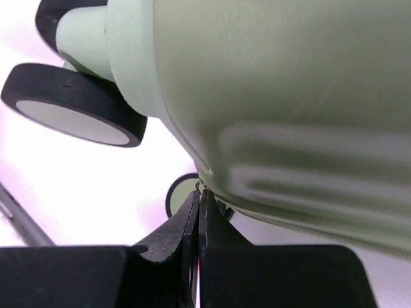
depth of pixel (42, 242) 33.2 cm
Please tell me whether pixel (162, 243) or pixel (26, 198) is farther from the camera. Pixel (26, 198)
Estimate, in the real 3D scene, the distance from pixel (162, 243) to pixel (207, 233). 1.5 cm
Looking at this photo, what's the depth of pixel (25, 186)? 37.1 cm
